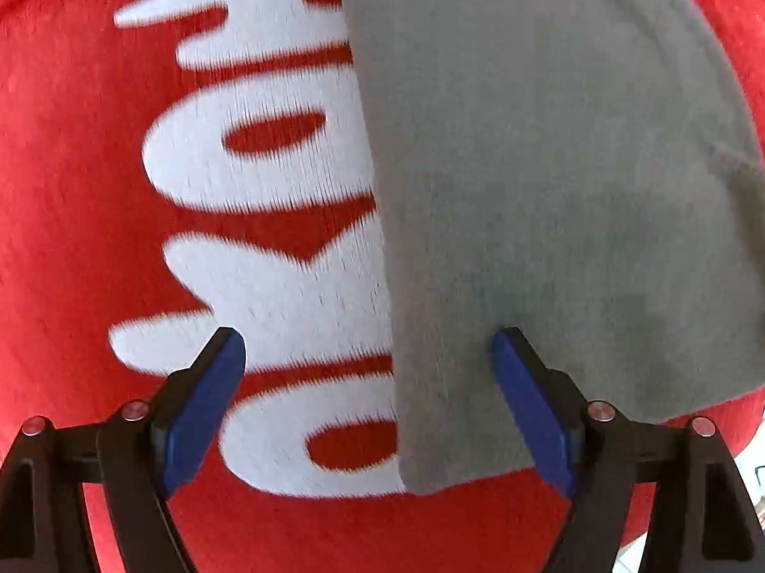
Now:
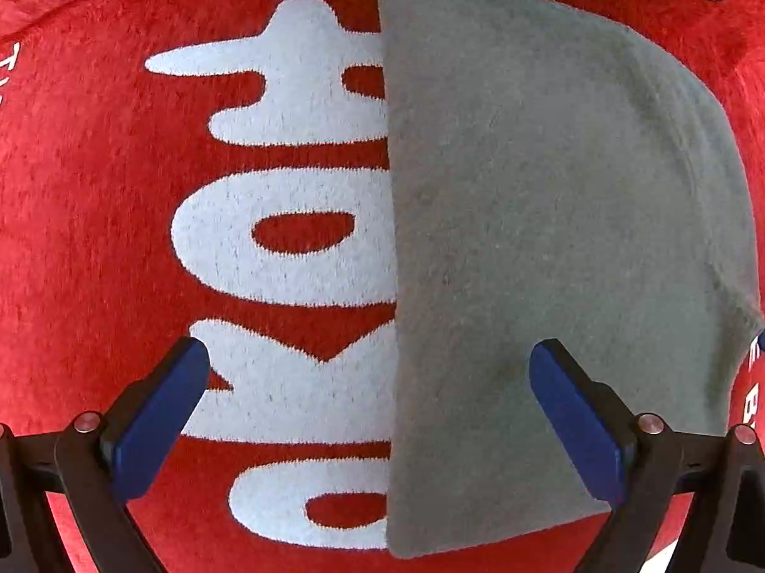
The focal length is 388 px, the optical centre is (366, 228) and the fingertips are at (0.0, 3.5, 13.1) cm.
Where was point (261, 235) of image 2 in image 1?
[231, 144]
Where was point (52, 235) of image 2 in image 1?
[29, 194]
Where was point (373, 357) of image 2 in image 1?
[360, 253]
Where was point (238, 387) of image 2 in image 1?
[218, 306]
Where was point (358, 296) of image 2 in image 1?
[336, 189]
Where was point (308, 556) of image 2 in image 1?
[314, 510]
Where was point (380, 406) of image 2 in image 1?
[376, 310]
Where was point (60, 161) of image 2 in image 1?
[36, 124]
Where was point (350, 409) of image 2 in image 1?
[342, 317]
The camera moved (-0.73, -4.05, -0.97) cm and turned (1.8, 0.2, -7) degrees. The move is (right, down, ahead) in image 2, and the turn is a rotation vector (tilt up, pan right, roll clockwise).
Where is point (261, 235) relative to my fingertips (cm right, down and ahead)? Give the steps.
In image 1: (231, 144)
Lens distortion: small
Corrected for the turn = (231, 144) rotated by (-1.8, -0.2, 7) degrees = (241, 141)
Disparity in y = 141 - 235 = -94 px
Pixels from centre = 141 - 228 = -87 px
Depth = (focal length · move down - pixels from centre · move ahead) / disparity = (388 · (-4.05) - (-87) · (-0.97)) / (-94) = (-1571.4 - 84.39) / (-94) = -1655.79 / (-94) = 17.6 cm
Right of the camera = (x - centre x) · depth / focal length = (261 - 366) · 17.6 / 388 = -4.8 cm
Down from the camera = (y - centre y) · depth / focal length = (235 - 228) · 17.6 / 388 = 0.3 cm
Offset = (right, down, depth) - fingertips = (-4.8, 0.3, 17.6) - (0.0, 3.5, 13.1) = (-4.8, -3.2, 4.5) cm
Would closing now pinch that exact spot? no
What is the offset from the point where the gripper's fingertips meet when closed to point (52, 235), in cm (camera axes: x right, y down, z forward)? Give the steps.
In image 1: (29, 194)
Lens distortion: too large to triangulate
Depth ≈ 16.0 cm
Right of the camera ≈ -17.1 cm
Down from the camera ≈ 0.4 cm
Offset = (right, down, depth) - fingertips = (-17.1, 0.4, 16.0) - (0.0, 3.5, 13.1) = (-17.1, -3.1, 2.9) cm
Would closing now pinch that exact spot? no
